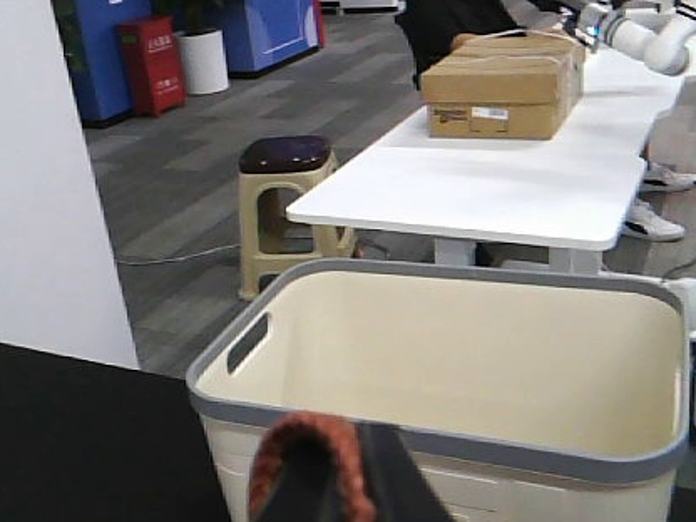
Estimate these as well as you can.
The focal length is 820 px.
### Measure pixel (420, 275) to the towel near (301, 455), straight line.
1: 676 mm 2: 1268 mm
1

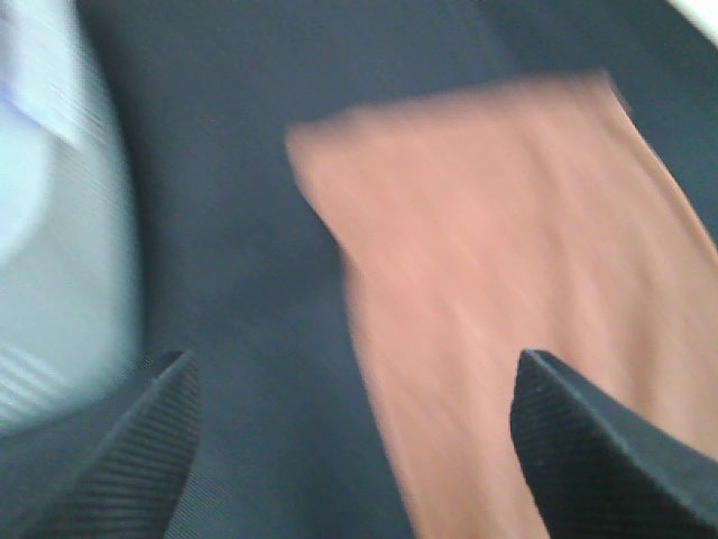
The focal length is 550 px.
### Measure pixel (698, 103) to the towel near (527, 258), straight line.
1: 279 mm 2: 132 mm
1

